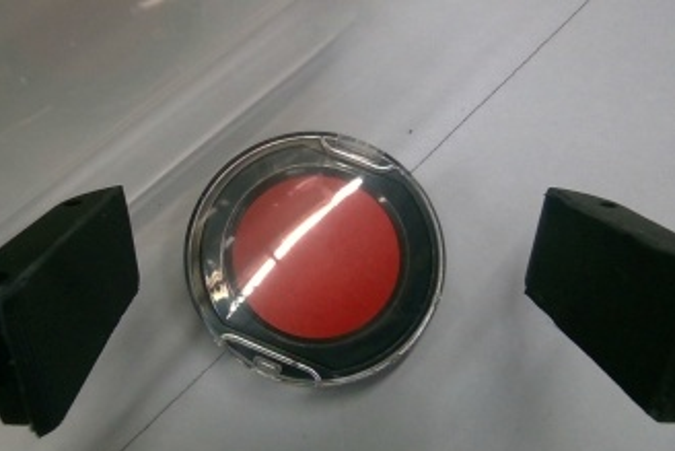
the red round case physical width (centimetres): 6.2
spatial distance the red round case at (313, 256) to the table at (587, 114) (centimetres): 9.3
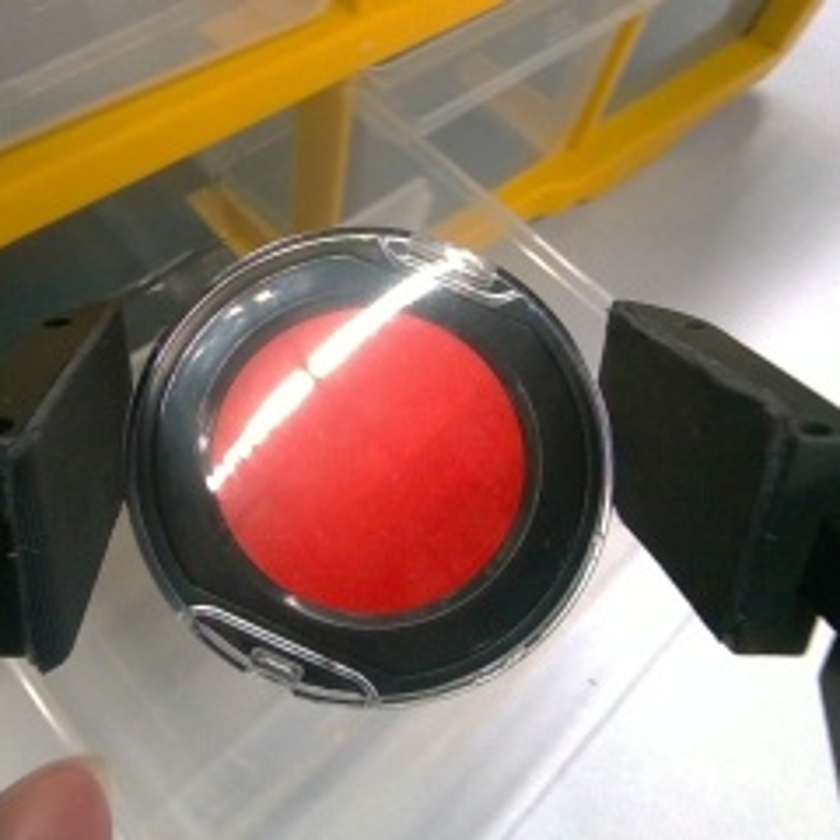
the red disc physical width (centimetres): 3.7
